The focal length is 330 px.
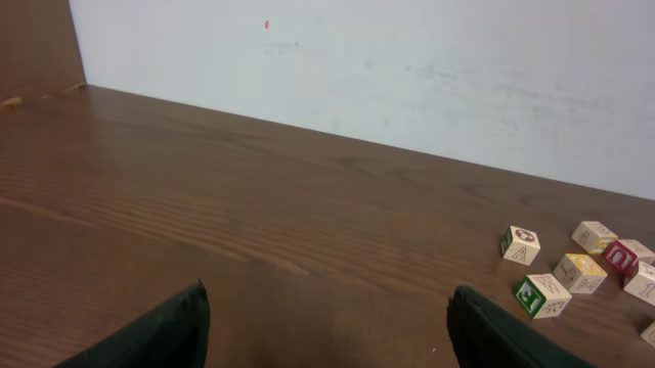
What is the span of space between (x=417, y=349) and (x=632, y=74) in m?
0.535

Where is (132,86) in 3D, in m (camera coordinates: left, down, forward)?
(0.381, -0.191, 0.639)

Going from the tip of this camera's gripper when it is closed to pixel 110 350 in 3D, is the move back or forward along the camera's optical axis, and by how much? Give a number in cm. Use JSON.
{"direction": "back", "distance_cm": 3.6}

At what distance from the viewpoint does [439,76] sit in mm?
535

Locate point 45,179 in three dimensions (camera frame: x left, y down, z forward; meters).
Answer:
(0.331, -0.007, 0.383)

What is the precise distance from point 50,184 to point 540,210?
2.129ft

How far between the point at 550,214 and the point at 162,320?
0.554m

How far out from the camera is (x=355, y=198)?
44.7 cm

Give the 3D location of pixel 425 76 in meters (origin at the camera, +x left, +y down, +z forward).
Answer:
(-0.156, -0.177, 0.538)

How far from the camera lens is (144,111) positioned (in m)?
0.580

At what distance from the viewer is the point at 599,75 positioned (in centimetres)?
50.0

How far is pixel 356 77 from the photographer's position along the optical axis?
0.557 metres

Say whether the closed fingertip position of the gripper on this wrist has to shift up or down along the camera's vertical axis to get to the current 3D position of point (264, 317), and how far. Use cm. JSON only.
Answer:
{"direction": "down", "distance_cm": 7.6}

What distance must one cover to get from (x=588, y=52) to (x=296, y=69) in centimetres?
44.9

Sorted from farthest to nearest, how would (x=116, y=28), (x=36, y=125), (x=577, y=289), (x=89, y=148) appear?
(x=116, y=28), (x=36, y=125), (x=89, y=148), (x=577, y=289)

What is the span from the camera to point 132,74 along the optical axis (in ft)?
2.055

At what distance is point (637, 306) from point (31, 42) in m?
0.919

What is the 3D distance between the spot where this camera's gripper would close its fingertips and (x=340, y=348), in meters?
0.193

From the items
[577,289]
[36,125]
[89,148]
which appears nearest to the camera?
[577,289]

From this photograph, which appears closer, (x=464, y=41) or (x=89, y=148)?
(x=89, y=148)

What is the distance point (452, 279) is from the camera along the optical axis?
0.345m

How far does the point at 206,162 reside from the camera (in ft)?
1.537

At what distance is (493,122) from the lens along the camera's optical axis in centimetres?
55.7

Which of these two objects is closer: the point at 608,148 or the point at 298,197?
the point at 298,197

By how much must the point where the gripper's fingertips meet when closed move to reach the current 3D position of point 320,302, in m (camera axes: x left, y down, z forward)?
(0.007, 0.071, 0.203)

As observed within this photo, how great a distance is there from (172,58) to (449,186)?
0.531 m
